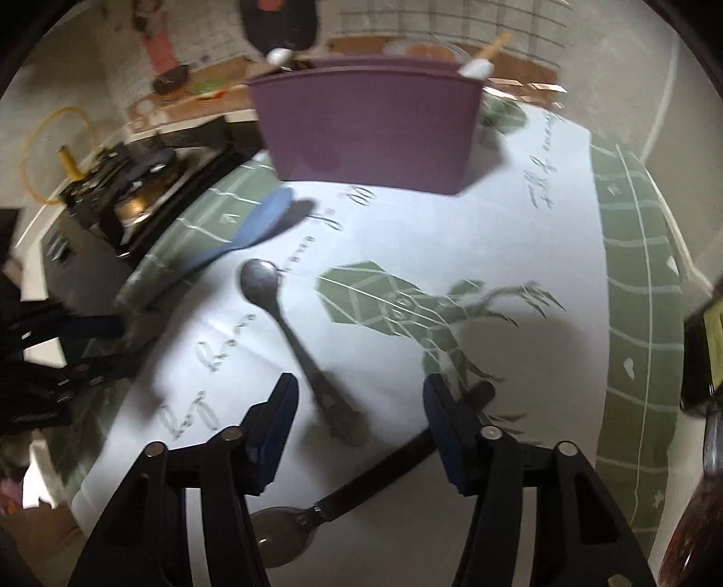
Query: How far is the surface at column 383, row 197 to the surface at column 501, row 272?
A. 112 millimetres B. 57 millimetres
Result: A
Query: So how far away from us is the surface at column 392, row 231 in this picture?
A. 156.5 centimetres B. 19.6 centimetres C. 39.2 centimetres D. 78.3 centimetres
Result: B
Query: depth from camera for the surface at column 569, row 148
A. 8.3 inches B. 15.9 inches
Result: A
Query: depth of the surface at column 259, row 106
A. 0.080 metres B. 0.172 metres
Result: B
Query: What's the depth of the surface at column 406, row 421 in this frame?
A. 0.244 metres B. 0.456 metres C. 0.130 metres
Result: C
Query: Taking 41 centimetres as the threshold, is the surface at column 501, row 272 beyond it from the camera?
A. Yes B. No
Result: B
